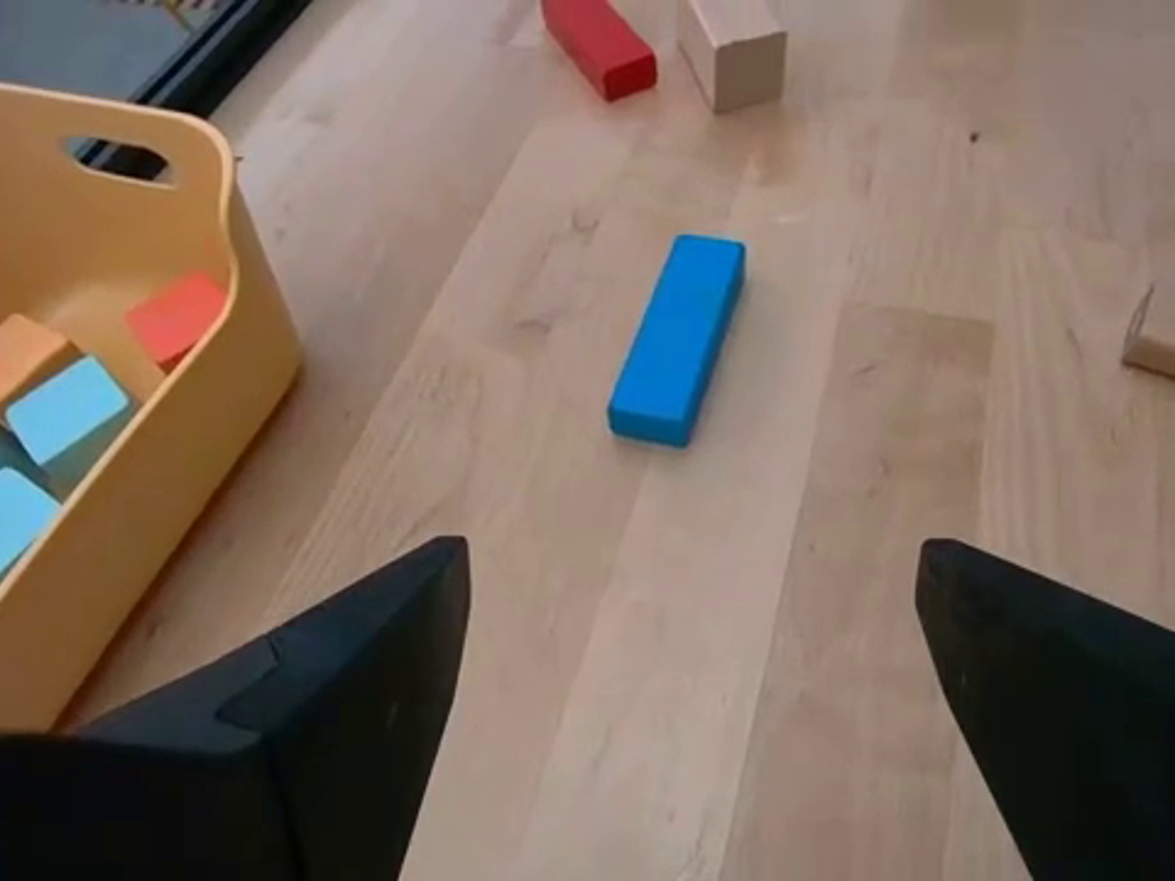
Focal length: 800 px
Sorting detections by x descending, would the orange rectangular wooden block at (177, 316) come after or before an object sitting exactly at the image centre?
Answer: after
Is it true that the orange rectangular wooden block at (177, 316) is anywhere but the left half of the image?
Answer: no
